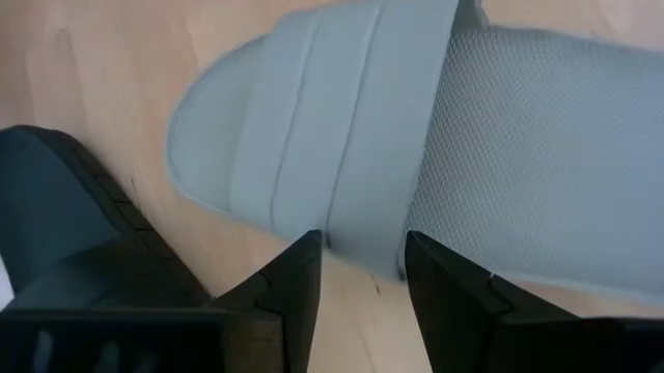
1. Camera distance of point (400, 282)? Use centimetres. No need to be exact. Number only.
10
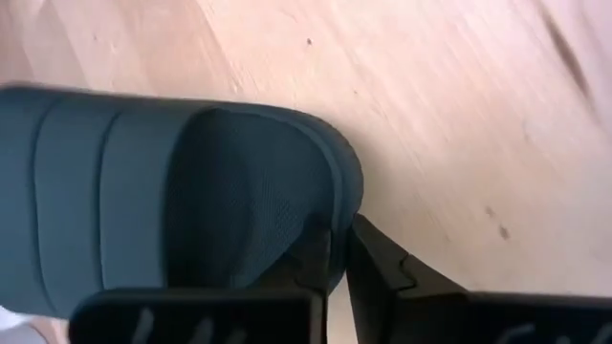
2. Camera distance of point (71, 105)? Use centimetres. No need to be exact. Number only.
13
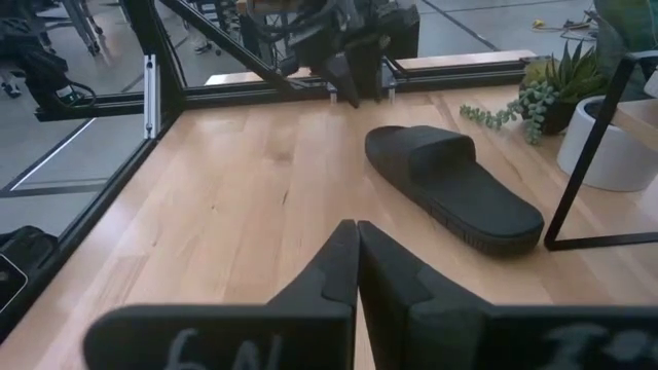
3. Camera distance of point (607, 54)? Use centimetres. No need to be exact. Number only.
33
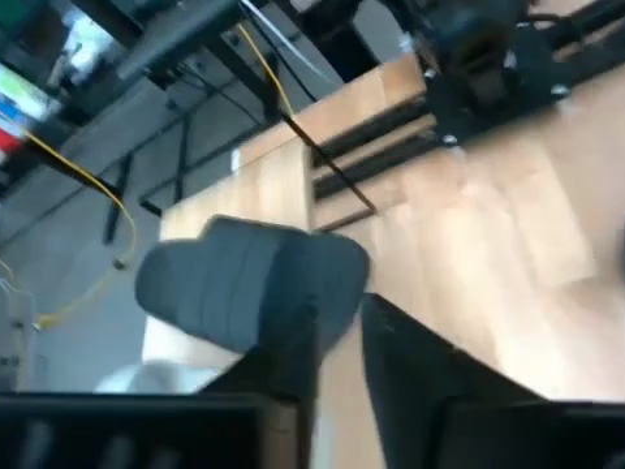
4. Camera distance of point (78, 383)? Use centimetres. No need to be exact. Number only.
220
